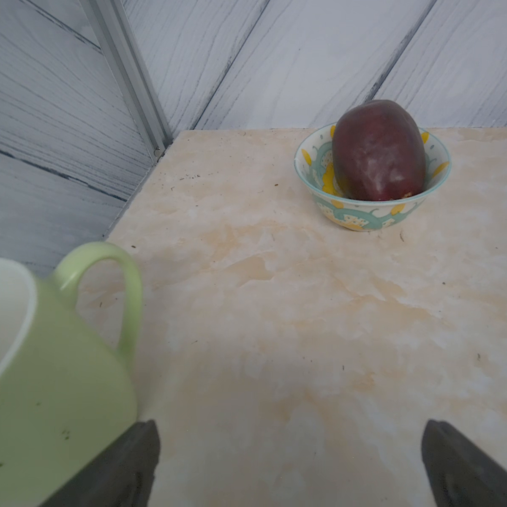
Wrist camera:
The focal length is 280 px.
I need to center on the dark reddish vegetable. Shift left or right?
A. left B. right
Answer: B
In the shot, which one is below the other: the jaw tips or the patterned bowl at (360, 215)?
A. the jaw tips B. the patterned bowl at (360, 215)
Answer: A
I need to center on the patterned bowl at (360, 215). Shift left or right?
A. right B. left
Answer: A
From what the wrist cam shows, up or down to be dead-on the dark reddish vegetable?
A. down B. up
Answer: B
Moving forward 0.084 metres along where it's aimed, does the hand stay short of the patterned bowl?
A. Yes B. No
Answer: A
